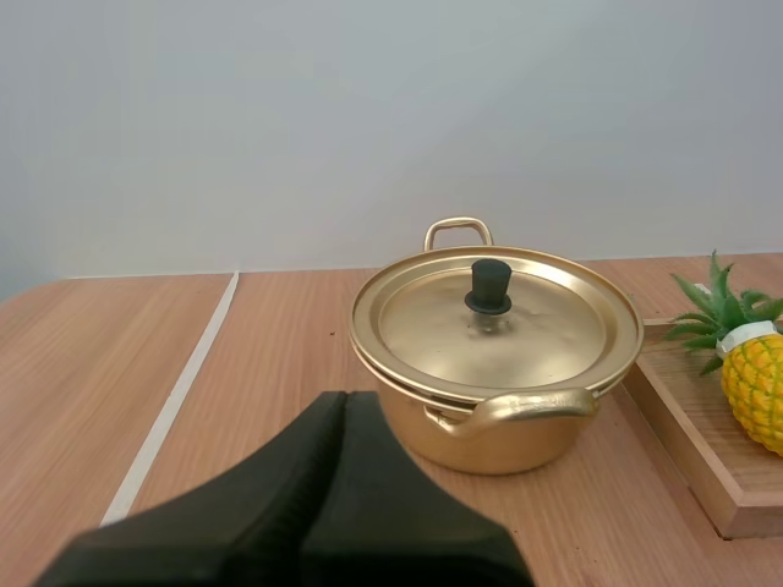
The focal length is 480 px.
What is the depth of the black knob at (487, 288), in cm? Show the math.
Actual size ≈ 3.1 cm
Opposite edges: (487, 313), (489, 260)
Size in pixels = sqrt((489 - 487)^2 + (313 - 260)^2) = 53 px
Distance from the camera = focal length * actual size / size in pixels = 480 * 3.1 / 53 = 28.1 cm
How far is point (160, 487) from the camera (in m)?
0.269
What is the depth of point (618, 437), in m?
0.295
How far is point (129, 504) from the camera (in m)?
0.259
